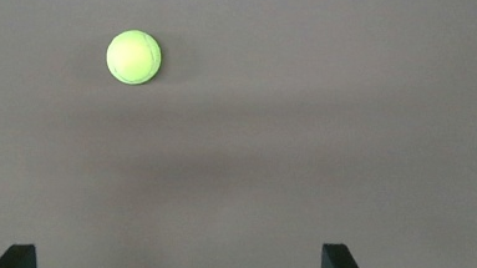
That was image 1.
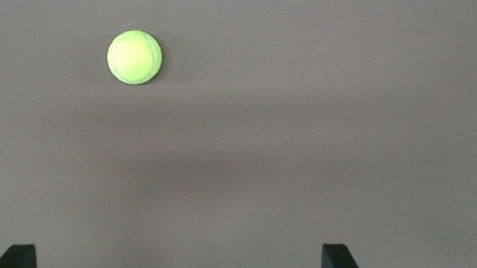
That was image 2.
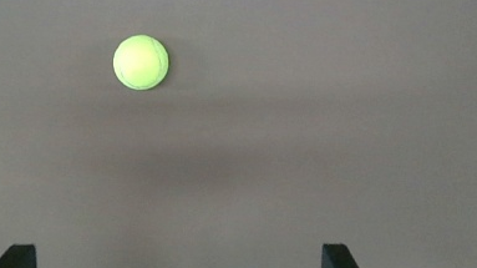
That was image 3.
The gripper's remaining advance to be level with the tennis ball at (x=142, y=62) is 16 in.
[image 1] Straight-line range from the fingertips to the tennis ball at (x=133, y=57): 17 in.
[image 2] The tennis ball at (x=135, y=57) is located 17 in from the end effector's fingertips.
